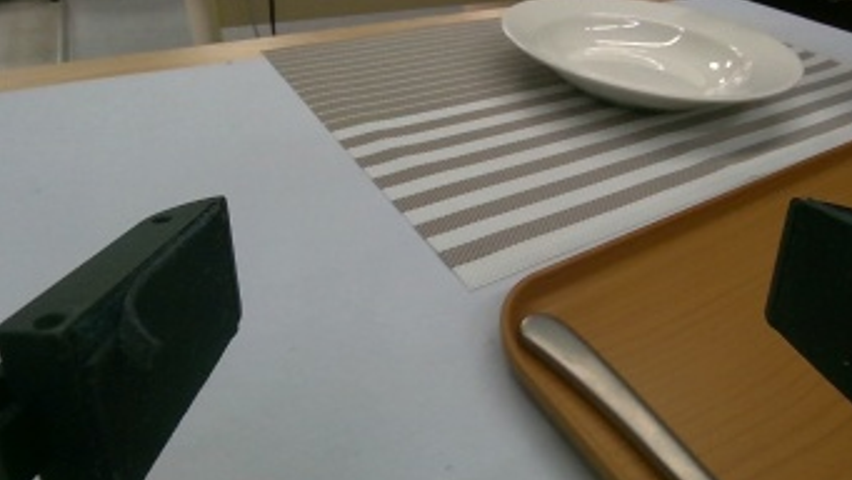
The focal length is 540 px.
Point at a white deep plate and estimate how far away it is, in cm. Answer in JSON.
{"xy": [648, 53], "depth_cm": 45.3}
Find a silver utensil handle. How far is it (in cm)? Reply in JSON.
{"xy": [560, 348], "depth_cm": 19.0}
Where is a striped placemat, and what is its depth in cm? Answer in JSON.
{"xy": [523, 171], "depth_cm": 30.5}
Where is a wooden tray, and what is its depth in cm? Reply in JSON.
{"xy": [660, 296], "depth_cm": 22.5}
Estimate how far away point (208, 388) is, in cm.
18.0
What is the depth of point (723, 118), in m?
0.380
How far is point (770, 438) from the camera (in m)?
0.175
